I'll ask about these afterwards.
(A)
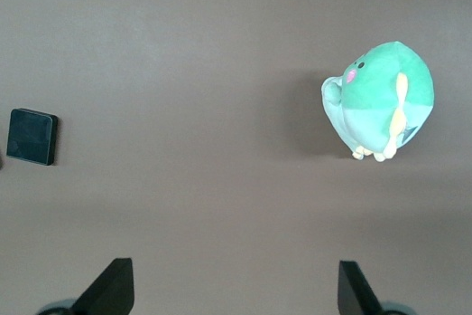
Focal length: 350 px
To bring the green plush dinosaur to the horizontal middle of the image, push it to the left.
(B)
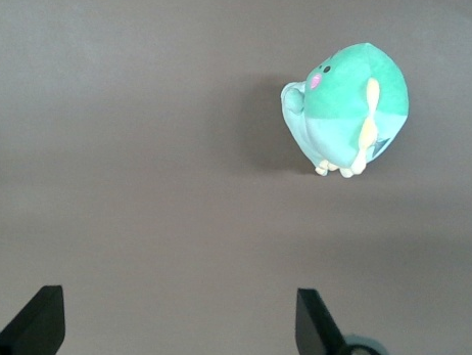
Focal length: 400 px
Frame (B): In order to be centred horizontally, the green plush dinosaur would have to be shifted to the left.
